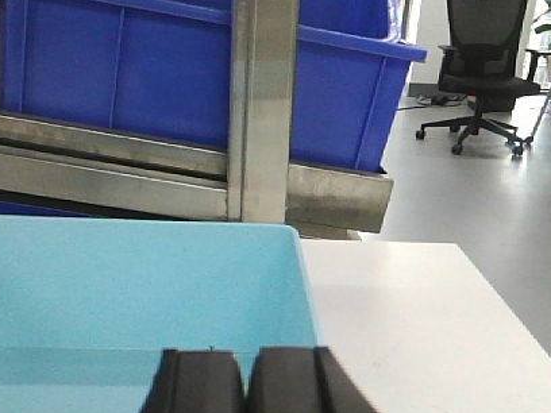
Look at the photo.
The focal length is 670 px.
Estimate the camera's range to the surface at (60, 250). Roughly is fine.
Approximately 449 mm
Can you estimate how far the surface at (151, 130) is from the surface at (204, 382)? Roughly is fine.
Approximately 652 mm
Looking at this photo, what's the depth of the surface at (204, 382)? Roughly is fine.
Approximately 100 mm
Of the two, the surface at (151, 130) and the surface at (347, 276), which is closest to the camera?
The surface at (347, 276)
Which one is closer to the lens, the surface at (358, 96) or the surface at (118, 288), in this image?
The surface at (118, 288)
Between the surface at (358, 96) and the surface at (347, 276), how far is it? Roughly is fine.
Approximately 207 mm
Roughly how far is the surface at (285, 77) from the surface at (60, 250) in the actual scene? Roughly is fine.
Approximately 294 mm
